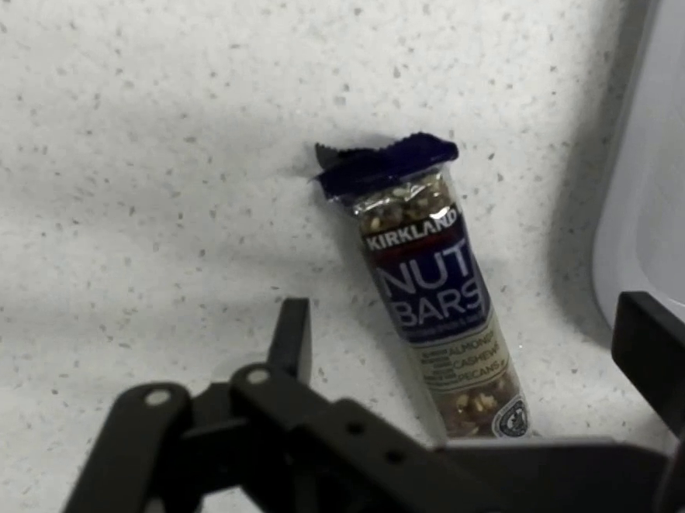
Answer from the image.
Input: What would you say the width of the navy label @ [425, 269] is? Measure in inches. Leave out the unit.
Output: 1.3
Input: How far is the nut bar @ [387, 184] from me, looking through this camera? Measure in inches. Leave out the unit.
Output: 6.9
